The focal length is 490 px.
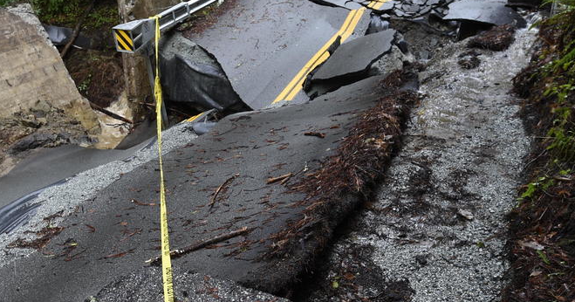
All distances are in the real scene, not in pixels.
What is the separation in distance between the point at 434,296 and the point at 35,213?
4006 mm

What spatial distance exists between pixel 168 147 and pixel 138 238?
2.58 meters

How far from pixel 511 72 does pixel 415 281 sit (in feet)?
13.7

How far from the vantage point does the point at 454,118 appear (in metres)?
5.64

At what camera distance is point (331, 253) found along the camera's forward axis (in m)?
3.62

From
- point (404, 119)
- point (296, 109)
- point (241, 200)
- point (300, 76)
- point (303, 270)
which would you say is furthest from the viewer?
point (300, 76)

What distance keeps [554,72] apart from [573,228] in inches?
103

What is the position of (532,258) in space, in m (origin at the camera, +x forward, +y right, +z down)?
(3.37, 1.54, 0.69)

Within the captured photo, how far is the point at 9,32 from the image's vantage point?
9.31 meters

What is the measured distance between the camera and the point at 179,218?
13.9ft

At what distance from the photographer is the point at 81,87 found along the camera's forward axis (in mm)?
11159

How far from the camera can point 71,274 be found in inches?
143

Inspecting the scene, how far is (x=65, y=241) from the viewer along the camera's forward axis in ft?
13.7

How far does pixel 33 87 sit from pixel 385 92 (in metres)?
7.16

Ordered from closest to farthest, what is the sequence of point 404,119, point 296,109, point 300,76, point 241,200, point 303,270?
point 303,270 < point 241,200 < point 404,119 < point 296,109 < point 300,76

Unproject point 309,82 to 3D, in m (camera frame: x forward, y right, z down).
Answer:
(8.08, 0.32, -1.13)

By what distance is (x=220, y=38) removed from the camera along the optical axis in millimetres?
9512

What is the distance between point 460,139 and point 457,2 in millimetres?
5424

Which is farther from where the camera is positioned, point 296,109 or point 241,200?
point 296,109

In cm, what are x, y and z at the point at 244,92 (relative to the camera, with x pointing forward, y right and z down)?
(838, -77, -100)

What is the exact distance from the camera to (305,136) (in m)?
5.43

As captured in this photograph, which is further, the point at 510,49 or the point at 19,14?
the point at 19,14
